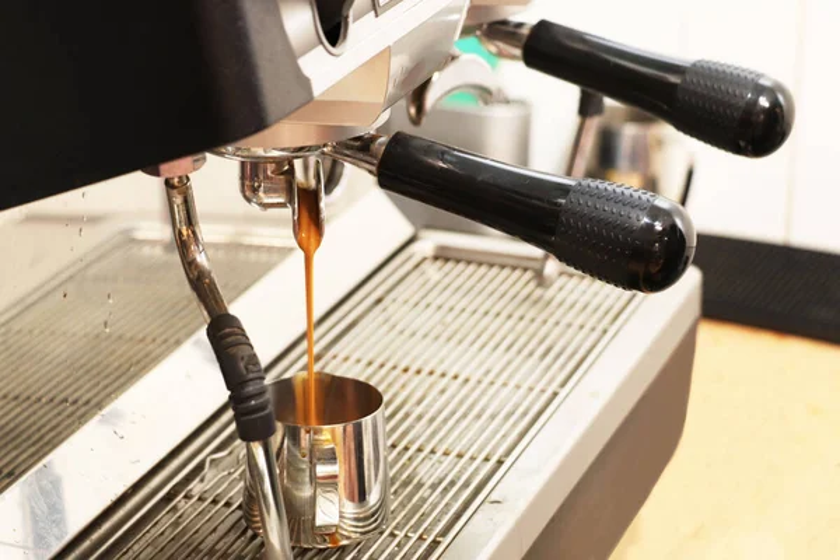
estimated width of the stainless steel espresso cup (cm)	6.4
the ridged black handle grip @ column 550, row 212 len (cm)	12.9
the ridged black handle grip @ column 550, row 212 depth from viewpoint (cm)	73.7
the stainless steel espresso cup depth value (cm)	82.8
